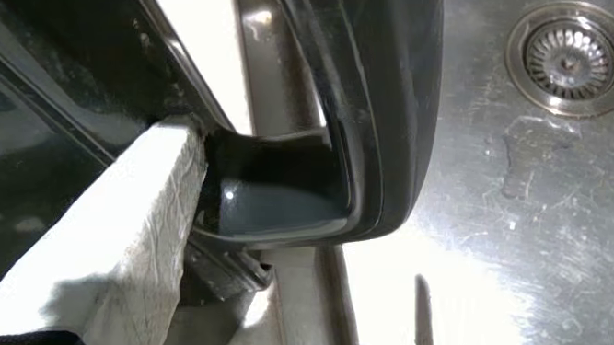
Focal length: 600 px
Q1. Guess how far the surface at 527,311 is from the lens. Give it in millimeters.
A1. 437 mm

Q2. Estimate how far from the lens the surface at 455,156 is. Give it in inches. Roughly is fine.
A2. 19 in

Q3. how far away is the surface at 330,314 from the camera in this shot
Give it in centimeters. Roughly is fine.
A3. 45 cm

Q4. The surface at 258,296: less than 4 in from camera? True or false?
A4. false

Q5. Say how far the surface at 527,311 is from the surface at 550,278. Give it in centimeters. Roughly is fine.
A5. 3 cm

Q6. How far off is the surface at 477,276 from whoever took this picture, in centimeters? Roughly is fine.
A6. 45 cm

